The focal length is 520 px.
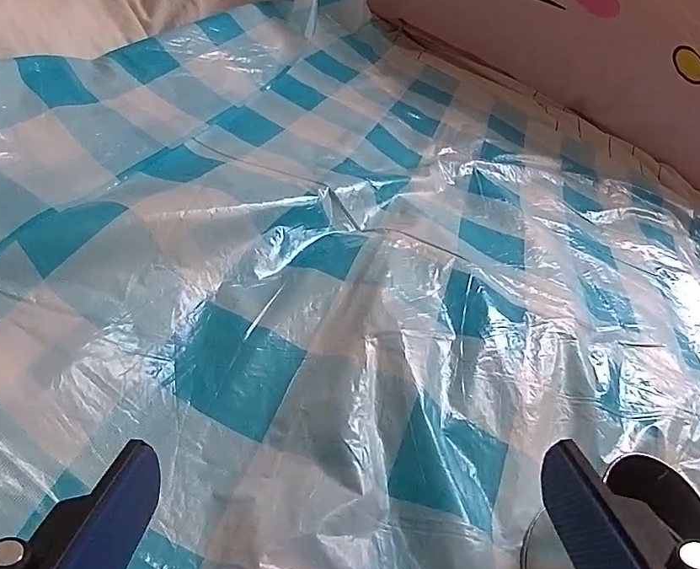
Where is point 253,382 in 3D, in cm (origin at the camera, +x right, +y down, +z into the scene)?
(-4.1, 4.2, 21.9)

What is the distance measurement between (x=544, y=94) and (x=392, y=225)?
59.4cm

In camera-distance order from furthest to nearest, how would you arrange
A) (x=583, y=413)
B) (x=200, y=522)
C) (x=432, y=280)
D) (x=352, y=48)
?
(x=352, y=48)
(x=432, y=280)
(x=583, y=413)
(x=200, y=522)

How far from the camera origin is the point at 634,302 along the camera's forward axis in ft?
1.341

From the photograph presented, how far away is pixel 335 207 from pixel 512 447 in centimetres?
18.2

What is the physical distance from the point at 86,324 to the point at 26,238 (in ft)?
0.148

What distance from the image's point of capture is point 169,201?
24.8 centimetres

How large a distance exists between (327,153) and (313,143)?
1.6cm

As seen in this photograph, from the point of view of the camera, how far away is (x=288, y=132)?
413 mm

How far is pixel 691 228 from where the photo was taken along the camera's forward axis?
63.0cm

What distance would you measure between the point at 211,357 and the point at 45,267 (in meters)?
0.081

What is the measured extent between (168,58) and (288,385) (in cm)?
29.4

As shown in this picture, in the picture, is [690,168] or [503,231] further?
[690,168]

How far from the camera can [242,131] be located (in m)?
0.374

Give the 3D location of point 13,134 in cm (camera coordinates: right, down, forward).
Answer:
(-16.4, -7.5, 20.8)

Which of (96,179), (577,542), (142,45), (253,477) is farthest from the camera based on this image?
(142,45)

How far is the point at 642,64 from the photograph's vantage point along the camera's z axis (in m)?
0.684

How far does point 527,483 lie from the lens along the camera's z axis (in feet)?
0.747

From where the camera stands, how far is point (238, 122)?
1.251 feet

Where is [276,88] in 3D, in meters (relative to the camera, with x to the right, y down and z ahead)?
(-0.068, -0.183, 0.461)

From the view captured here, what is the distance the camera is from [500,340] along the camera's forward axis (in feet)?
0.942

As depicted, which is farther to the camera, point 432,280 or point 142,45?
point 142,45

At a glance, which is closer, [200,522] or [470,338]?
[200,522]
